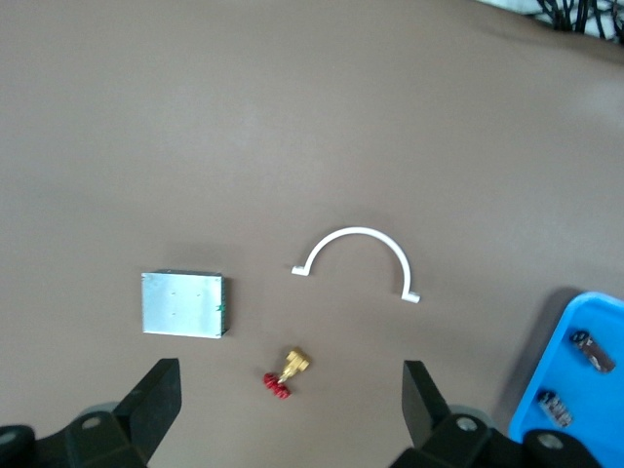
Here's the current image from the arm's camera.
- Distance of the spot at (261, 278) from the lens? (Unit: centimetres) A rough figure will do.
= 62
- Taking depth into account, what's the distance between the spot at (296, 138) and the spot at (508, 370)? (Unit: centimetres) A rough figure will do.
= 49
- Measure how far the spot at (212, 265) and the spot at (122, 268) are from each other. (Unit: centimetres) A rough figure will do.
= 16
- Estimate how far from the lens the spot at (122, 268) is. (Unit: centimetres) A rough figure will do.
= 64
- Quick sanity check: the spot at (564, 390) more than 20 centimeters out from the camera? Yes or no?
= Yes
- Give me the depth of the spot at (508, 370). (Unit: centimetres) A rough figure will do.
= 59
- the depth at the spot at (212, 265)? (Unit: centimetres) A rough figure will do.
= 62
